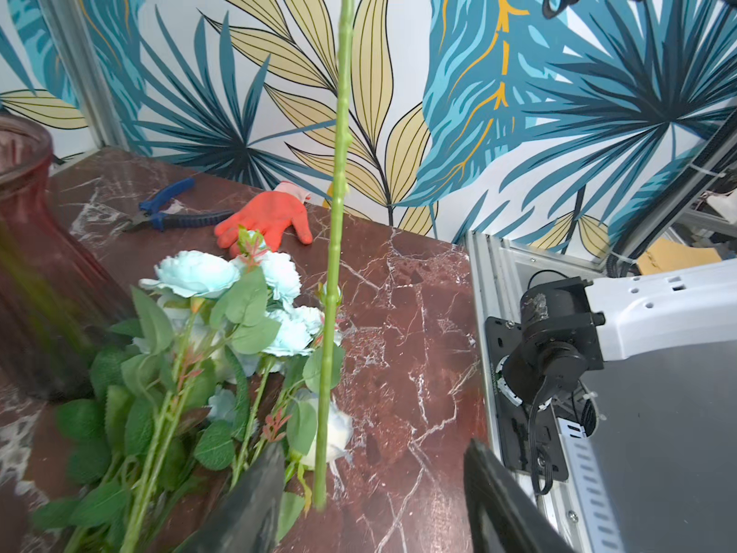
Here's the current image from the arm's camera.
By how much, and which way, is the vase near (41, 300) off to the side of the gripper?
From here, 25.1 cm left.

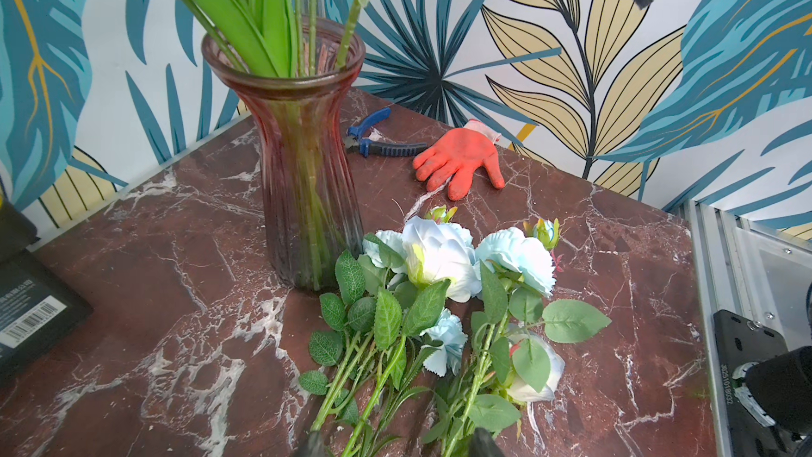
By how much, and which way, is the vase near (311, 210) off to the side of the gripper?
From here, 7.2 cm left.

